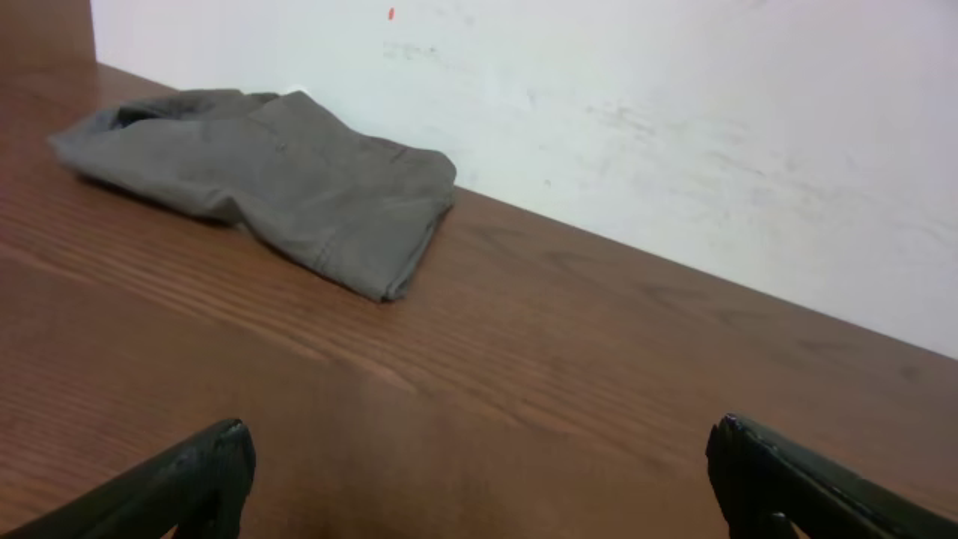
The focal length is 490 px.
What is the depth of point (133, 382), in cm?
26.3
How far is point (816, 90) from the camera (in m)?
0.501
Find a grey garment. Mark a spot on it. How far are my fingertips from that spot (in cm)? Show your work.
Where the fingertips would meet: pixel (477, 442), depth ≈ 9.5 cm
Grey garment: pixel (250, 159), depth ≈ 42.7 cm
Forward = object depth − fingertip depth = 42.7 − 9.5 = 33.2 cm
Right of the fingertips ≈ -20.3 cm
Down from the fingertips ≈ -13.2 cm
Distance = √(forward² + right² + down²) = √(33.2² + (-20.3)² + (-13.2)²) = 41.1 cm
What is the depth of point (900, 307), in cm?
61.2
